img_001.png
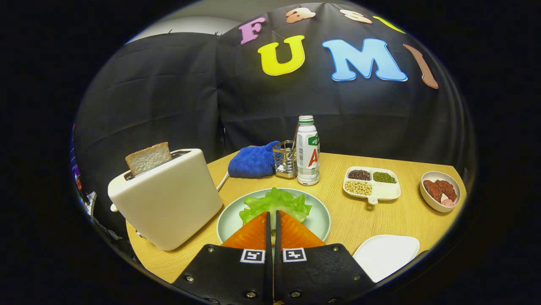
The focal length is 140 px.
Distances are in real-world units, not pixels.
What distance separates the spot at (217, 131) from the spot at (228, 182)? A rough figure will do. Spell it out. Seventy-nine centimetres
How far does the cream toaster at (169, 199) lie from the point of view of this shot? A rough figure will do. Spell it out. Seventeen centimetres
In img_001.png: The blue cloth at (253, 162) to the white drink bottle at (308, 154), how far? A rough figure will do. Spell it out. Twenty centimetres
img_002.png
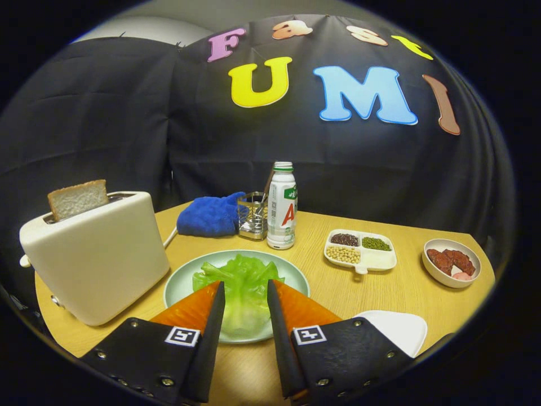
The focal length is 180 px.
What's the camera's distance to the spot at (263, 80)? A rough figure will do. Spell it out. Sixty-three centimetres
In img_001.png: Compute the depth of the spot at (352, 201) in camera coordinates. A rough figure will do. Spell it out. Twenty-seven centimetres
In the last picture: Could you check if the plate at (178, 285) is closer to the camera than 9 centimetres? No
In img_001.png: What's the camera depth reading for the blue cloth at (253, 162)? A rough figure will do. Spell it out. Forty-six centimetres
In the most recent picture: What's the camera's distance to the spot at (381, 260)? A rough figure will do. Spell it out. Thirty centimetres
